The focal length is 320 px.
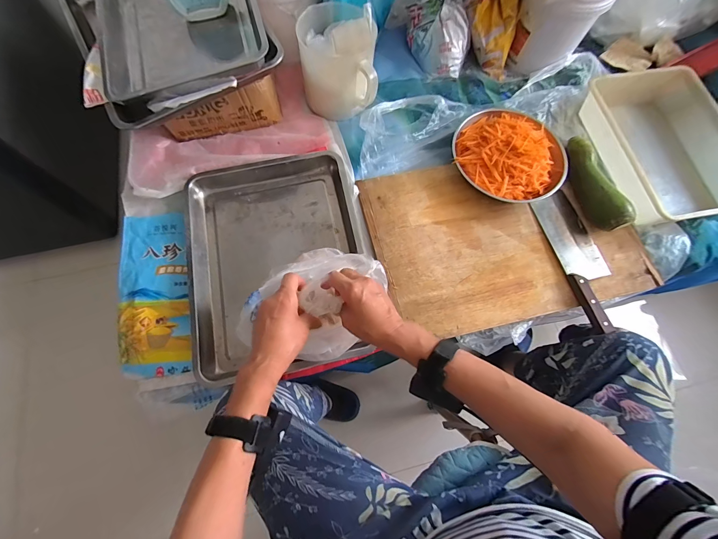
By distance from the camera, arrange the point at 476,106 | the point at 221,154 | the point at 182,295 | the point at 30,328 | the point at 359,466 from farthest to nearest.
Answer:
the point at 30,328 → the point at 476,106 → the point at 221,154 → the point at 182,295 → the point at 359,466

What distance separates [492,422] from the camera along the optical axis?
0.350 metres

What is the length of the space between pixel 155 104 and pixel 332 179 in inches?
13.74

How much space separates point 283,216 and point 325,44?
38.0 centimetres

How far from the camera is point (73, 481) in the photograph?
40.92 inches

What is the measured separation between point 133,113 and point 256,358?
0.541m

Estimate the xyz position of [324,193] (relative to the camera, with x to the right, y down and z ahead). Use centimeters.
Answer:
(-7.6, -16.9, 71.6)

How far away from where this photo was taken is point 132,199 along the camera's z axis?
695 mm

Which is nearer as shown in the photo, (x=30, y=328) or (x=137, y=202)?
(x=137, y=202)

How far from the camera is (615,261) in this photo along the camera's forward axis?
67.7 cm

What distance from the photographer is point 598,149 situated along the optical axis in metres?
0.775

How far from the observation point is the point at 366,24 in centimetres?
63.9

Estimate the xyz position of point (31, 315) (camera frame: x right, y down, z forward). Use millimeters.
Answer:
(-1038, 147, 1022)

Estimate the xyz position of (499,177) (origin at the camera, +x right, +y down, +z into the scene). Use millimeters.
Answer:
(295, -193, 676)

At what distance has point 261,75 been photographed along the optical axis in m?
0.642

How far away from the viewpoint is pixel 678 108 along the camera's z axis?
0.769 meters

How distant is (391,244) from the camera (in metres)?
0.666

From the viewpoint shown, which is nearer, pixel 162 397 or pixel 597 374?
pixel 597 374

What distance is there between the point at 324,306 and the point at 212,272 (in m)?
0.294

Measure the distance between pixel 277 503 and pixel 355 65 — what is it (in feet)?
2.545

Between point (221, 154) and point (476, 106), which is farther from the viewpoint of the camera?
point (476, 106)

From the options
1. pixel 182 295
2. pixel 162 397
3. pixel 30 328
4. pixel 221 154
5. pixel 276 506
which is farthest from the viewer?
pixel 30 328

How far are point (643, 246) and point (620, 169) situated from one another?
0.591 feet
